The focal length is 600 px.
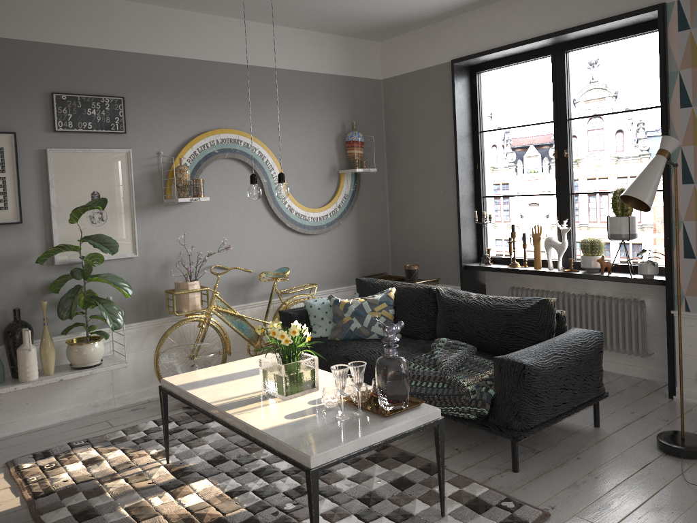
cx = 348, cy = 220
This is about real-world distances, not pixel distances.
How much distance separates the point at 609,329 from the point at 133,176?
379 cm

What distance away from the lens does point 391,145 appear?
605cm

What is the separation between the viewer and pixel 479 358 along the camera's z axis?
3596 millimetres

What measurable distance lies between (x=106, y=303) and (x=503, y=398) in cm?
268

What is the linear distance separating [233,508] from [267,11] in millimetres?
3689

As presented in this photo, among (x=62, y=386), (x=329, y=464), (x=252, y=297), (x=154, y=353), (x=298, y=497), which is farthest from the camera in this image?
(x=252, y=297)

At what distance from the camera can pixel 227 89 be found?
5013mm

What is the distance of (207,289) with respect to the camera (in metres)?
4.60

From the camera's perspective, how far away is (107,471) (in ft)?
10.9

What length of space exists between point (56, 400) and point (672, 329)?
4228 mm

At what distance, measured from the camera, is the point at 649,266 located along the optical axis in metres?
4.11

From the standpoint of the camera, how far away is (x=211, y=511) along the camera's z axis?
282cm

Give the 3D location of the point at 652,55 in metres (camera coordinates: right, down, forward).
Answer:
(17.08, -9.26, 33.85)

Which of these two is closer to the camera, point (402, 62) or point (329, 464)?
point (329, 464)

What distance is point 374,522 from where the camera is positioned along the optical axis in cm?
267

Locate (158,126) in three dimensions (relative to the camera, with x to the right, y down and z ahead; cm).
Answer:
(-147, -72, 464)

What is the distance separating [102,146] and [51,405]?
1.85 metres

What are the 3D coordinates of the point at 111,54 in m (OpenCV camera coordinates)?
(-1.74, -1.22, 4.42)

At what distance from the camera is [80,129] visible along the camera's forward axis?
4.26m

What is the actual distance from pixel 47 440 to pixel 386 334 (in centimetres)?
256

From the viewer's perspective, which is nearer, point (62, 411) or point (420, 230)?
point (62, 411)

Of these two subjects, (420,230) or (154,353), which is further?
(420,230)

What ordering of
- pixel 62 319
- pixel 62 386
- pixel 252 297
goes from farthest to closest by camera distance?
pixel 252 297
pixel 62 386
pixel 62 319
